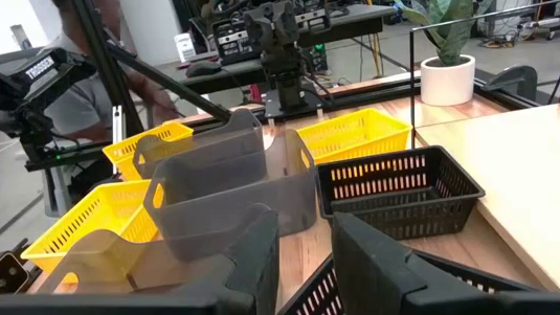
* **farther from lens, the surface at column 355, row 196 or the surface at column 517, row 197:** The surface at column 355, row 196.
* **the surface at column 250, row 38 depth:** 518 millimetres.
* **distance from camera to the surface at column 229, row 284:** 60 millimetres.
